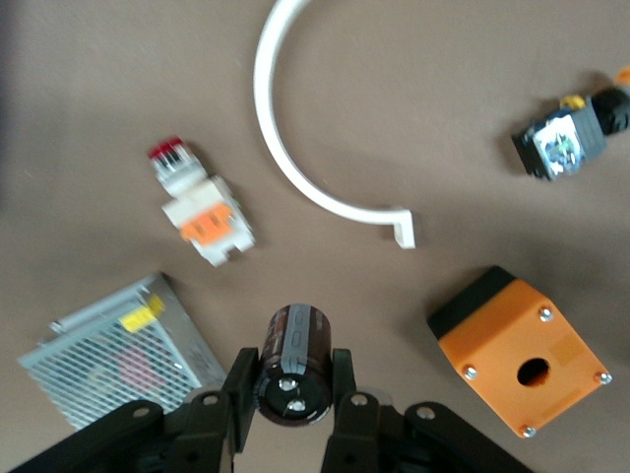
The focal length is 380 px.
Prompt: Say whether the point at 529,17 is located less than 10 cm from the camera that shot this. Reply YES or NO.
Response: NO.

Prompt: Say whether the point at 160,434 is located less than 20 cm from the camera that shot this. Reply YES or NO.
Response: YES.

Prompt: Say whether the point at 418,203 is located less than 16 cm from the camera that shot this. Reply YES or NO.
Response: NO.

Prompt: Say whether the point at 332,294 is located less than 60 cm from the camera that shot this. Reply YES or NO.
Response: YES.

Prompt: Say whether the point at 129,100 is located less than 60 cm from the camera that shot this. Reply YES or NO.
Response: YES.

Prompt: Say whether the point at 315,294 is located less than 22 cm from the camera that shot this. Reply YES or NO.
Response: NO.

